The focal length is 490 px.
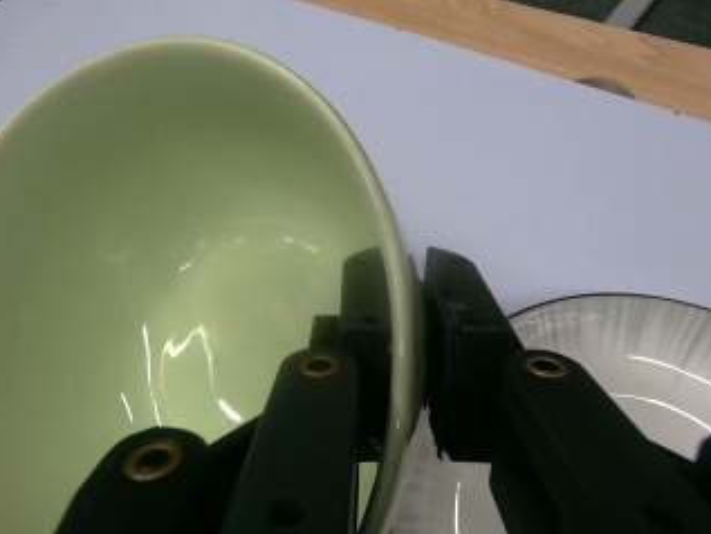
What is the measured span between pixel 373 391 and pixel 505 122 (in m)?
0.270

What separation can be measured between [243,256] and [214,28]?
12.67 inches

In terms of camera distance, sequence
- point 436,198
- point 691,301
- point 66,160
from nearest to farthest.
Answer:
point 66,160
point 691,301
point 436,198

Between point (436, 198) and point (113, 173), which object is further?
point (436, 198)

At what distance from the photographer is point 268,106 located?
0.381 feet

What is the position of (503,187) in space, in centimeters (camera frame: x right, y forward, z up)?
(8.5, 27.9, 4.6)

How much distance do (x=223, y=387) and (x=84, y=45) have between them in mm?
397

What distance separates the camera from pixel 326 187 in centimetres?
13.6

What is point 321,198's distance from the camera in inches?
5.63

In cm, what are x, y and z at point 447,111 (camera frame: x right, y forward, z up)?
(6.0, 31.9, 10.2)

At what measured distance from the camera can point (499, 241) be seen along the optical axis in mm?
260

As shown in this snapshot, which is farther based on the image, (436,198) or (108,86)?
(436,198)

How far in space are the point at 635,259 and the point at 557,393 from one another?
214 millimetres

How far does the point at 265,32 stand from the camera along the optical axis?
0.395 meters

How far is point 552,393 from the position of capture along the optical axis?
0.064 m

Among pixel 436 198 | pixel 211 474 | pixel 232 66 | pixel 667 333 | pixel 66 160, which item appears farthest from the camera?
pixel 436 198

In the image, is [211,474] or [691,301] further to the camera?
[691,301]

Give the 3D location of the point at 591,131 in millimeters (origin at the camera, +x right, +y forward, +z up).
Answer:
(142, 293, 82)

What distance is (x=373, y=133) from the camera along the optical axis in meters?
0.317

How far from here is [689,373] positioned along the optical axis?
19.3 centimetres

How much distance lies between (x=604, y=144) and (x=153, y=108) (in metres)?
0.255

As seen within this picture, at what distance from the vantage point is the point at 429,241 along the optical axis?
0.872 feet

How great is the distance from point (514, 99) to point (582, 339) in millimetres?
179
